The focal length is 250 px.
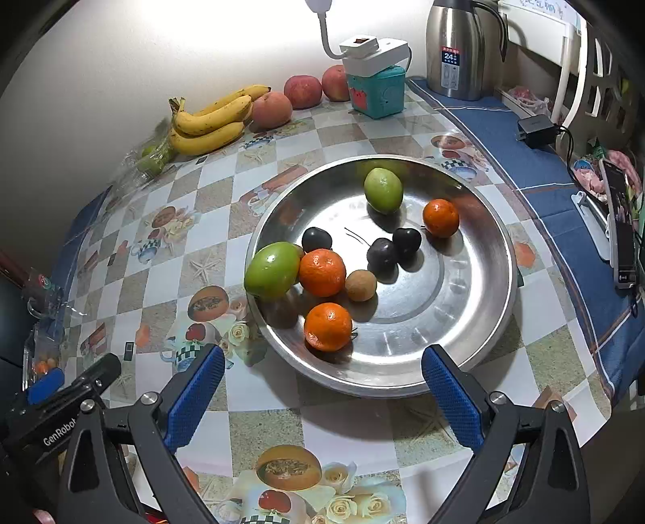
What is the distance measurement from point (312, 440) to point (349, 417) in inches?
1.37

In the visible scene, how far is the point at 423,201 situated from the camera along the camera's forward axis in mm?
241

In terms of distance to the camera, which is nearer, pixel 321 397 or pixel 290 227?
pixel 321 397

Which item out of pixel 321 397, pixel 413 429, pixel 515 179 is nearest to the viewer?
pixel 413 429

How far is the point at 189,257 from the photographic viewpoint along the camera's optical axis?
0.28 metres

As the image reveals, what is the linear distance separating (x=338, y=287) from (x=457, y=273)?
111 millimetres

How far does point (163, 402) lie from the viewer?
63 mm

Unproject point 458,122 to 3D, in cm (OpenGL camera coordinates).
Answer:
(23.1, 26.0, -30.8)

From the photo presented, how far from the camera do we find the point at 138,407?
2.23 inches

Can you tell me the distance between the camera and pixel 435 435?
14.3 cm

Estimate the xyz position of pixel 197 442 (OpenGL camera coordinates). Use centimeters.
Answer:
(-11.6, -15.5, -17.2)

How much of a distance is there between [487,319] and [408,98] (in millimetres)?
434

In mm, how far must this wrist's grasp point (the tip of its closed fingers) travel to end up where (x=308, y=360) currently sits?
46

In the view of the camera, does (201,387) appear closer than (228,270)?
Yes

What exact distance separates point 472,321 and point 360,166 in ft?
0.64

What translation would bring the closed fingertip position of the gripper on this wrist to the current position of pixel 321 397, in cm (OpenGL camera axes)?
(-0.1, -5.8, -4.9)

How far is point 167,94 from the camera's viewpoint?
1.199ft

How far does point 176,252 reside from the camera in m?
0.29

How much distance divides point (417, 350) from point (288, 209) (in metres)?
0.18

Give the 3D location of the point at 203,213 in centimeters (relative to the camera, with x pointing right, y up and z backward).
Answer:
(-16.3, 8.8, -30.8)

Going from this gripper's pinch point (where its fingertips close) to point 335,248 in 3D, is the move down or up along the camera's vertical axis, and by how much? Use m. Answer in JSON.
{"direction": "up", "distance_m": 0.064}

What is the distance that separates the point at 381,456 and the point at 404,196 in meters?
0.25

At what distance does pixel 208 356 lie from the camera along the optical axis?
95 millimetres

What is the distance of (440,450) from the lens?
135 mm

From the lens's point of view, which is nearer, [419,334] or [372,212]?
[419,334]

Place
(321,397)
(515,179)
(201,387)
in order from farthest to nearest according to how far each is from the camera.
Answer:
(515,179)
(321,397)
(201,387)

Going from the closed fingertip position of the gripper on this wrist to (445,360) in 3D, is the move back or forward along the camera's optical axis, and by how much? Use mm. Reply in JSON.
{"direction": "back", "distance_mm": 39}
